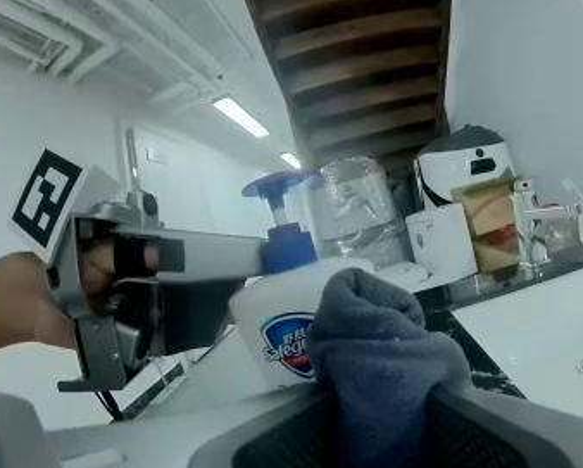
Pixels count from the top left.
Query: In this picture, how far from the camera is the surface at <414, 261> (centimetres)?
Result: 135.8 cm
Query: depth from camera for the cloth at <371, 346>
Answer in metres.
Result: 0.088 m
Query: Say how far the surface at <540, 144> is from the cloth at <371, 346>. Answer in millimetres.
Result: 1482 mm
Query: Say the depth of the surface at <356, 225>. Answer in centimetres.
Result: 142.9 cm
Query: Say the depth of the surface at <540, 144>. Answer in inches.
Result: 34.0 in
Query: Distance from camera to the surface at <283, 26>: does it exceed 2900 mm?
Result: nope
